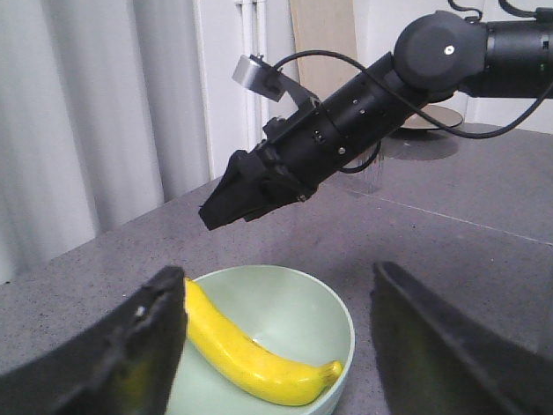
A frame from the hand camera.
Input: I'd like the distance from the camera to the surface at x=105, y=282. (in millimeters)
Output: 604
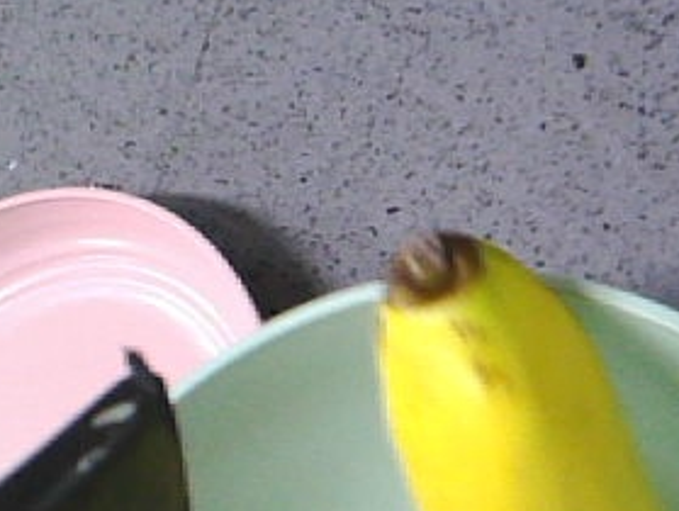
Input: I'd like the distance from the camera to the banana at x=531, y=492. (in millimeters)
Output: 186
